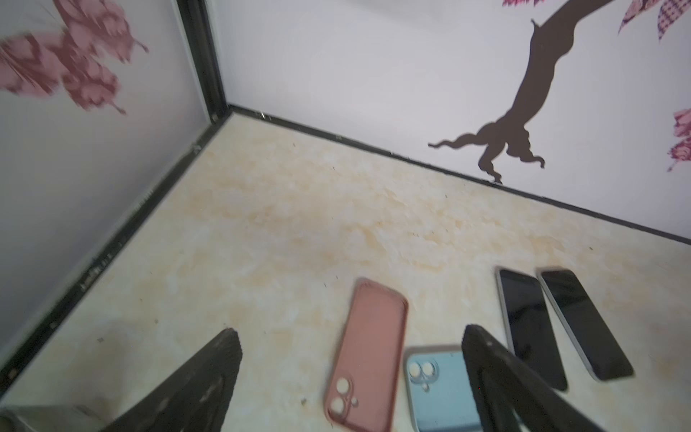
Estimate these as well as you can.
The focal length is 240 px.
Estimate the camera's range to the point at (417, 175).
Approximately 19.4 in.
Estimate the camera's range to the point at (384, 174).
Approximately 18.7 in.
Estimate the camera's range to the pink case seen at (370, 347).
Approximately 11.6 in.
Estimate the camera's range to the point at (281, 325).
Approximately 11.5 in.
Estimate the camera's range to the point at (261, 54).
Approximately 17.6 in.
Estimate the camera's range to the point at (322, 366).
Approximately 10.9 in.
